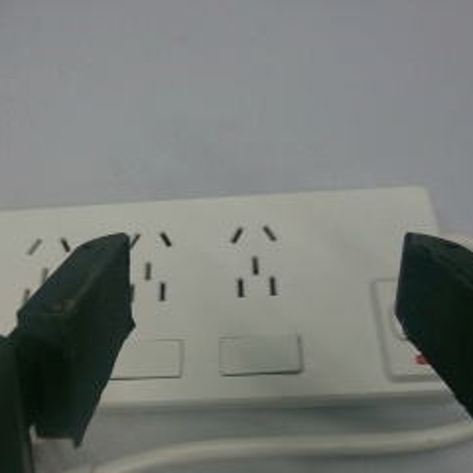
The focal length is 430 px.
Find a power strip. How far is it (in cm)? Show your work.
Location: (265, 270)
Opposite edges: (165, 201), (177, 406)
Size in pixels = √((177 − 165)² + (406 − 201)²) = 205 px
True size ≈ 8.6 cm
Depth = focal length × true size ÷ size in pixels = 430 × 8.6 ÷ 205 = 18.0 cm
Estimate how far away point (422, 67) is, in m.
0.248
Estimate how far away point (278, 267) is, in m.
0.173
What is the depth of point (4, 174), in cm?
23.7
